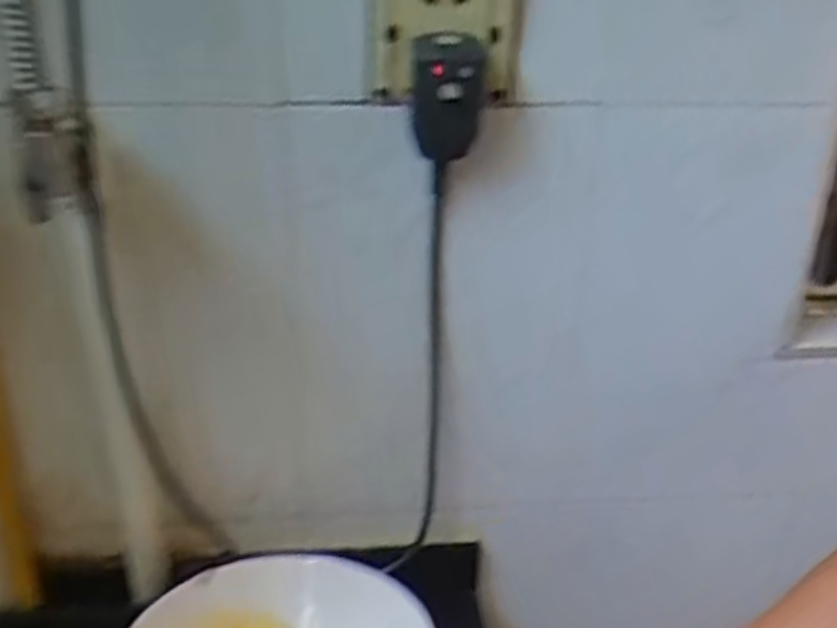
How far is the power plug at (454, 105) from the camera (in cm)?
50.7
